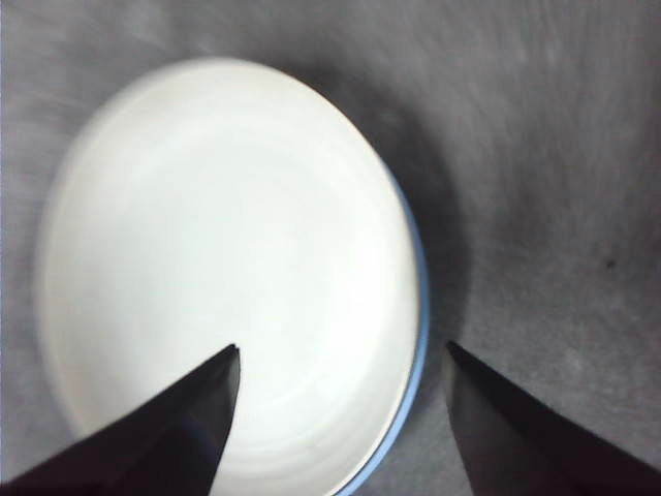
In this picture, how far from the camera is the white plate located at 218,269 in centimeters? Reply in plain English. The camera is 23.5 cm from the white plate located at 218,269.
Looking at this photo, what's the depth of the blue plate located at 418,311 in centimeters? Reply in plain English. 16.8 cm from the camera.
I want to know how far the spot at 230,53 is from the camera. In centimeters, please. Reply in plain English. I'd estimate 26.1 cm.
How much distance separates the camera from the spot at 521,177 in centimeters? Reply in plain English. Roughly 18.7 cm from the viewpoint.
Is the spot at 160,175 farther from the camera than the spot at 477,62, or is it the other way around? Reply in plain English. The farther one is the spot at 160,175.
